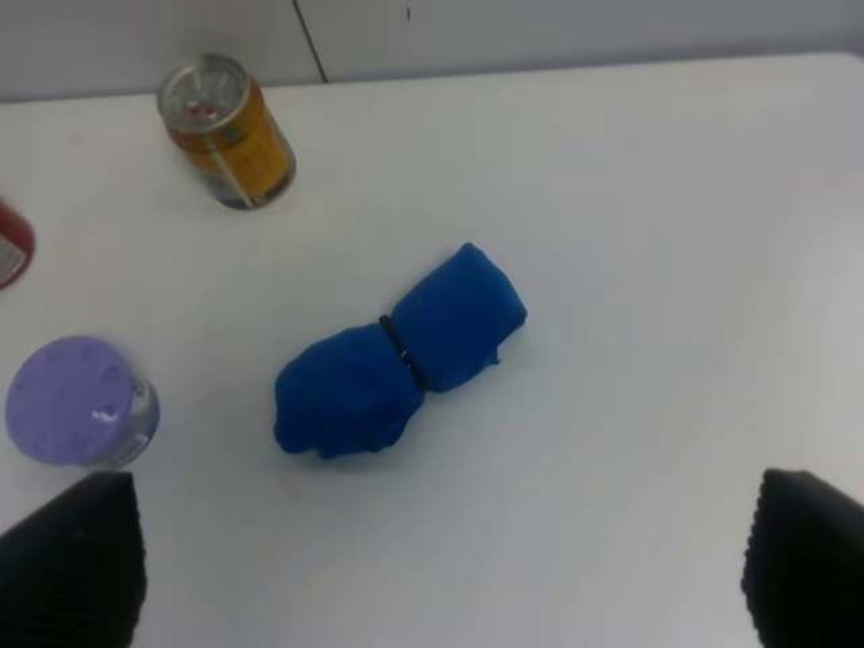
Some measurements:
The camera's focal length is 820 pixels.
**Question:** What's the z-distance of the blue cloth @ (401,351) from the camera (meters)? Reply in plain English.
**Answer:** The depth at the blue cloth @ (401,351) is 0.470 m.

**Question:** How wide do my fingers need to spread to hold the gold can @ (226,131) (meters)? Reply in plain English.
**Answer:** The span of the gold can @ (226,131) from edge to edge is 0.059 m.

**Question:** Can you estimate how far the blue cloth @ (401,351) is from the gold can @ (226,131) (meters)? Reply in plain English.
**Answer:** Between the gold can @ (226,131) and the blue cloth @ (401,351), the distance is 0.171 m.

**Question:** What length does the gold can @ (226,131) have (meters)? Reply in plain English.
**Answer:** Lengthwise, the gold can @ (226,131) comes in at around 0.102 m.

